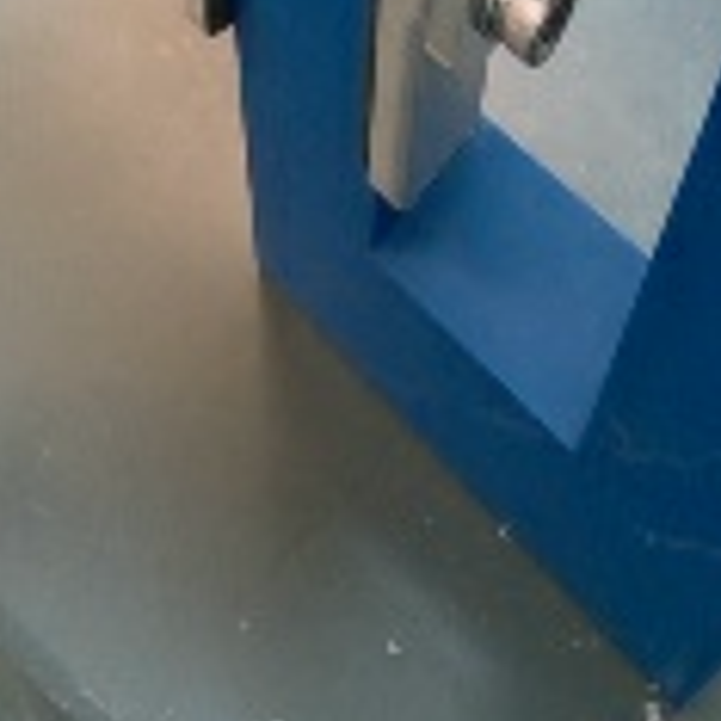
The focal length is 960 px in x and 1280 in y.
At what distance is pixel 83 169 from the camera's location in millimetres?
207

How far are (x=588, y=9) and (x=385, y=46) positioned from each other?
0.115m

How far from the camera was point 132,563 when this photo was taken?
0.176m

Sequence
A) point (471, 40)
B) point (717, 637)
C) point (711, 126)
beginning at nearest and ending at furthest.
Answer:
1. point (711, 126)
2. point (471, 40)
3. point (717, 637)

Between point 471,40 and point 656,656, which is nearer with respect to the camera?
point 471,40

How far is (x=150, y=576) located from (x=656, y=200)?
0.119 metres

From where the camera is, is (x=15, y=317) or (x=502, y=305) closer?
(x=502, y=305)

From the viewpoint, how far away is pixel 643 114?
8.48 inches

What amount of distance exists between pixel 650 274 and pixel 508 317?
0.044 meters

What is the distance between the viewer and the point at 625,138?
0.213 m

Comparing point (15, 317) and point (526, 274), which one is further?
point (15, 317)

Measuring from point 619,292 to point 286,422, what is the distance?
64 mm

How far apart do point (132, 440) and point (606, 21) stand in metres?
0.130

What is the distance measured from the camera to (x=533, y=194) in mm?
168

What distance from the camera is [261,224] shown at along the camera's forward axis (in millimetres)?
189

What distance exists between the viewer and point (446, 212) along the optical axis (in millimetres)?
167

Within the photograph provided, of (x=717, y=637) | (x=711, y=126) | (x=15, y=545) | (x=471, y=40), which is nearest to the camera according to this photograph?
(x=711, y=126)

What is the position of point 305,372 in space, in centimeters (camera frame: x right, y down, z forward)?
(-1.1, 0.2, 19.1)

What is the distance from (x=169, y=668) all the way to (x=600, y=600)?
7.5cm

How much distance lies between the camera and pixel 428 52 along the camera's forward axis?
124 mm

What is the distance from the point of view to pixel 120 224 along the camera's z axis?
202mm

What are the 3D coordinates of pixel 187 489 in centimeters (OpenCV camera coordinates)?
(-3.3, 1.8, 18.1)

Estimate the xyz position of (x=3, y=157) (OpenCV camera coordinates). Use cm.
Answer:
(-8.0, -3.4, 20.8)
